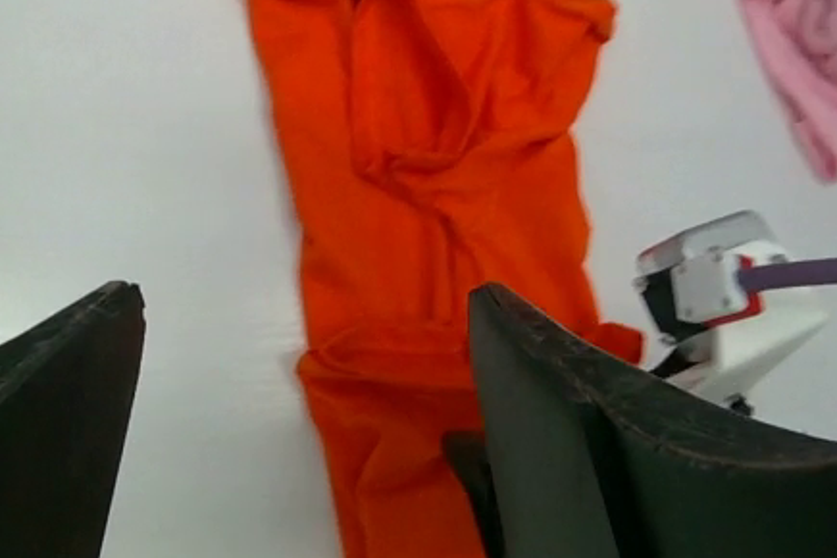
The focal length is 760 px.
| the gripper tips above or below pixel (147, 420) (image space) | Above. |
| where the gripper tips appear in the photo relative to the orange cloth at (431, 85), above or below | Below. |
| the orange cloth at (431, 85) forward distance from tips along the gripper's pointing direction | 10.7 inches. |
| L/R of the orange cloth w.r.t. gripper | Right. |
